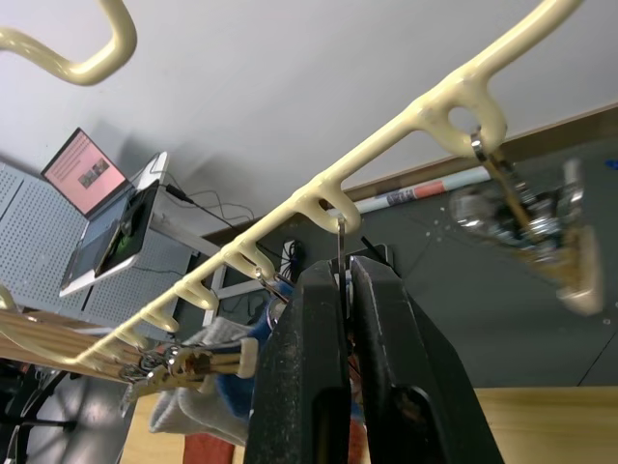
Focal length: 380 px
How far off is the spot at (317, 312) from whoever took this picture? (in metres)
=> Around 0.071 metres
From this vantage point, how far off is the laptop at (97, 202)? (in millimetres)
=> Around 1302 millimetres
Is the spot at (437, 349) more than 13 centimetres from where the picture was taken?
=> No
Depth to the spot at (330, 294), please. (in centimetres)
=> Around 7.7 centimetres
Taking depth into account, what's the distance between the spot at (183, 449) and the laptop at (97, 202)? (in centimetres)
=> Around 107.0 centimetres
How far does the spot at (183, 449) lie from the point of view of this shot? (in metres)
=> Around 0.483 metres
